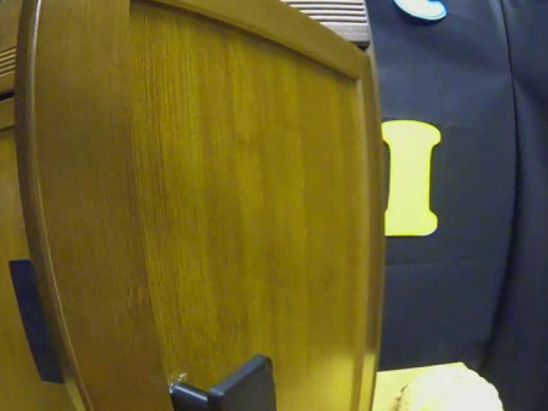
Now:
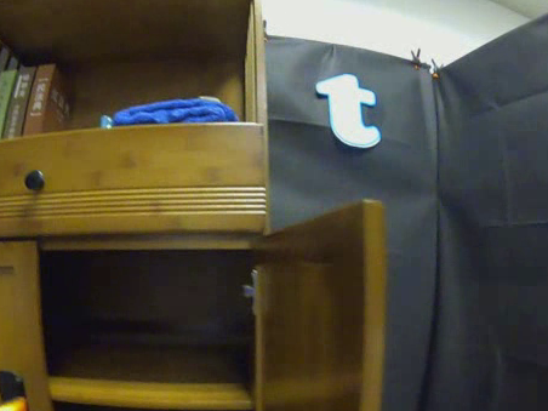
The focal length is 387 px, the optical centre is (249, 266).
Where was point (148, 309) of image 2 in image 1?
hidden
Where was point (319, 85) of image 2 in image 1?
out of view
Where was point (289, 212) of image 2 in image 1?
hidden
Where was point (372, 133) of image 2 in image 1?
[437, 7]
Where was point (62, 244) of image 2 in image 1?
hidden
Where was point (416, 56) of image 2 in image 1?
out of view
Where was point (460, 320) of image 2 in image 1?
[543, 211]
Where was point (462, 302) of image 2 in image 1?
[546, 191]
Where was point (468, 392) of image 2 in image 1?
out of view
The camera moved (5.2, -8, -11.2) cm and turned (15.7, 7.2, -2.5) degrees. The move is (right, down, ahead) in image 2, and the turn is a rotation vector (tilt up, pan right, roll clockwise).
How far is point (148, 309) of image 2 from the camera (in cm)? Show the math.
Same point in image 1: hidden, so can't triangulate
Depth ≈ 86.8 cm
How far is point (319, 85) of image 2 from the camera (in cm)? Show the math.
Same point in image 1: out of view, so can't triangulate
Depth ≈ 109.1 cm
